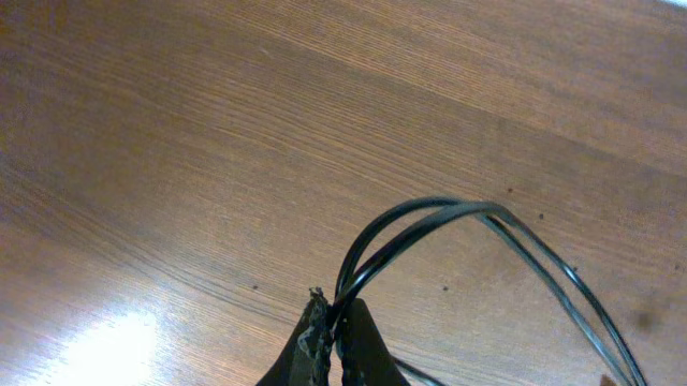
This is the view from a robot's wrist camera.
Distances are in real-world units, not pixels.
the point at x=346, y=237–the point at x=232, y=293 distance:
0.129 m
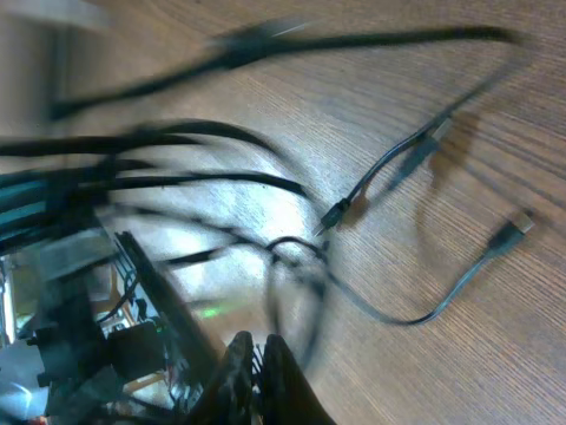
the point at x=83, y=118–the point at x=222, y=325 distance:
0.504 m
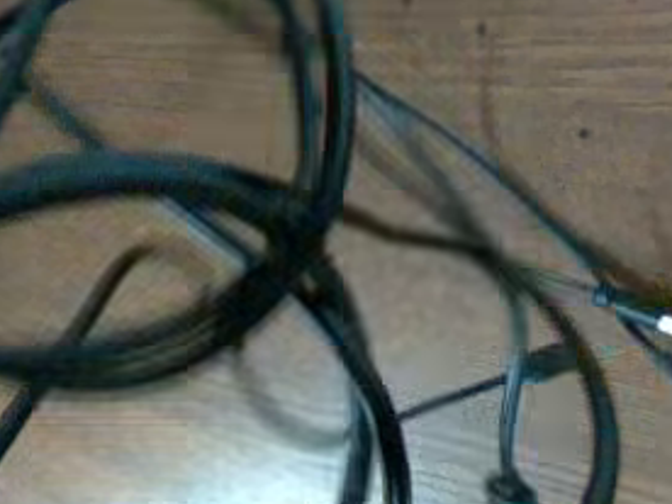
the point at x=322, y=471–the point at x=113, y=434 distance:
0.157 m
